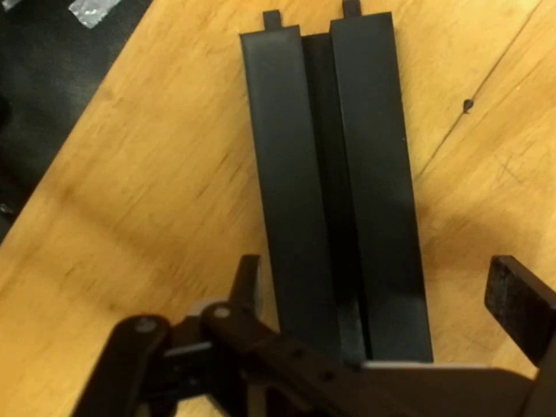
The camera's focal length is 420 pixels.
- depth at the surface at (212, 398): 115mm
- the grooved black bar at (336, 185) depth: 184mm
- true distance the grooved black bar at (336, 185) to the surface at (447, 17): 90mm
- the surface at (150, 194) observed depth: 199mm
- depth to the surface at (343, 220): 185mm
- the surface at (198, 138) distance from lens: 196mm
